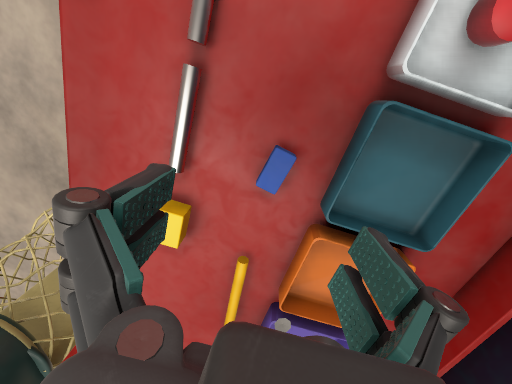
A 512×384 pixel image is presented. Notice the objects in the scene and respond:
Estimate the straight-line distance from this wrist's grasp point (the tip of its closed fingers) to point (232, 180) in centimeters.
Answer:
13.7

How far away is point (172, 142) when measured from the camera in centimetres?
23.3

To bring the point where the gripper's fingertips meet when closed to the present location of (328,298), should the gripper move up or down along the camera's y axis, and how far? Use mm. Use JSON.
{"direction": "down", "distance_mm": 135}

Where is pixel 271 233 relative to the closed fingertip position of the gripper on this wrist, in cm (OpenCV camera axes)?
(1.9, 3.0, 15.5)

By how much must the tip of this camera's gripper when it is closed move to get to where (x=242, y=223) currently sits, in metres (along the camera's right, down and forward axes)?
(-0.020, 0.017, 0.151)

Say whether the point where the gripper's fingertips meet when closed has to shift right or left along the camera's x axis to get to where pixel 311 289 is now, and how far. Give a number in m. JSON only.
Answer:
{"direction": "right", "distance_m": 0.080}

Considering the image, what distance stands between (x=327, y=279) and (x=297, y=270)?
7.3 cm

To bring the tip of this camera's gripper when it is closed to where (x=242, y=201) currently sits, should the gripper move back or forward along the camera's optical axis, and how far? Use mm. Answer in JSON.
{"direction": "forward", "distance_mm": 139}

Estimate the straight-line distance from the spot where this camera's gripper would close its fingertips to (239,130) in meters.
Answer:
0.141

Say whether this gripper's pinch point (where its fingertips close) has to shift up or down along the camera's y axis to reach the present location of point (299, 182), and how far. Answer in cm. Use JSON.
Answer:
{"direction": "up", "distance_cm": 3.6}

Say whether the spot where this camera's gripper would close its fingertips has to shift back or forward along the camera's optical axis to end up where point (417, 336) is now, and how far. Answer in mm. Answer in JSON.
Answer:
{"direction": "back", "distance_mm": 69}

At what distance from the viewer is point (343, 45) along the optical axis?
201 mm

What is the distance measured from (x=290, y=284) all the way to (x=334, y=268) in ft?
0.232

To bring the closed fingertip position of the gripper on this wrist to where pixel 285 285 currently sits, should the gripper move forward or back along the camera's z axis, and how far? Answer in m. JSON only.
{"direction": "forward", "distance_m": 0.159}

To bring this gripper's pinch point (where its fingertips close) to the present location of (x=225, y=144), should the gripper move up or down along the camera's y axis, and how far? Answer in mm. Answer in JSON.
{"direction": "up", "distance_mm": 79}

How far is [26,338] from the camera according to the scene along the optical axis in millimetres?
573

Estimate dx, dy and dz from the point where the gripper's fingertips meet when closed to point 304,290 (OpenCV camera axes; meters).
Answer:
(0.070, 0.121, 0.187)

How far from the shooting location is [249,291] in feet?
1.093

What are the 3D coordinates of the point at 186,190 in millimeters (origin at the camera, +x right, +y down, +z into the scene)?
(-87, -2, 271)

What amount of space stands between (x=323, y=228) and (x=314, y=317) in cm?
13.4
